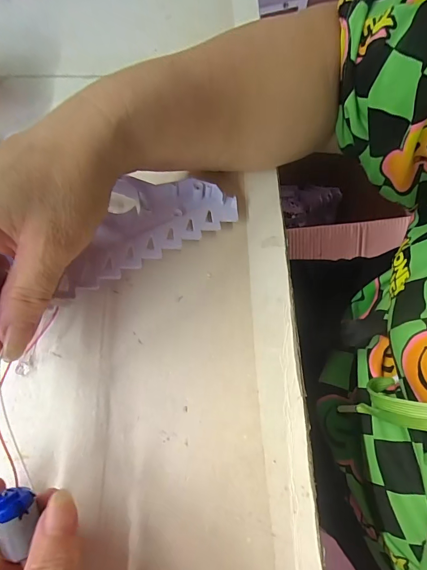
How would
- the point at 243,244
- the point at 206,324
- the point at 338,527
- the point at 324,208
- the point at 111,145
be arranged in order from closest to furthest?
the point at 111,145, the point at 206,324, the point at 243,244, the point at 338,527, the point at 324,208

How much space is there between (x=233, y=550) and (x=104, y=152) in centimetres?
21.2

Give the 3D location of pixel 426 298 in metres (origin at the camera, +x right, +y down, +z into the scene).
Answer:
(0.129, 0.010, 0.212)

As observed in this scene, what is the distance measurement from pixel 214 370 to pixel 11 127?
0.25 m

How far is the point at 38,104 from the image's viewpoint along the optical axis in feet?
1.00

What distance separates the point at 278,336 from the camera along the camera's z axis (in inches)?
8.69

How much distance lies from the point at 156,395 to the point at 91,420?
0.04 m

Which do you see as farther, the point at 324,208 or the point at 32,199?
the point at 324,208

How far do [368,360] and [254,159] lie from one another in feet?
0.56

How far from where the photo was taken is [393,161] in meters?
0.26

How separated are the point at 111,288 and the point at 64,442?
9.9 centimetres

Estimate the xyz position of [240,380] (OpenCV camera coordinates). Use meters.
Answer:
(0.017, 0.060, 0.210)

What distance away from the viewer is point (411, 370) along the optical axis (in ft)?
0.69

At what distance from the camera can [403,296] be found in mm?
238

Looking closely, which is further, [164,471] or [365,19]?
[365,19]

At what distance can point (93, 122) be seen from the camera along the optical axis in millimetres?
174

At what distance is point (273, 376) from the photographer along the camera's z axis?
210mm

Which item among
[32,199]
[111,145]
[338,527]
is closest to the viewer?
[32,199]

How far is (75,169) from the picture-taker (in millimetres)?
166

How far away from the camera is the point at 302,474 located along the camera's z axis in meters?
0.19

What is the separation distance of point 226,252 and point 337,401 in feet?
0.53

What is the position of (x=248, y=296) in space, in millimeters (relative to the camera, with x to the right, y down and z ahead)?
(24, 9, 234)

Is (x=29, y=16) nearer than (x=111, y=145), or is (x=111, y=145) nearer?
(x=111, y=145)
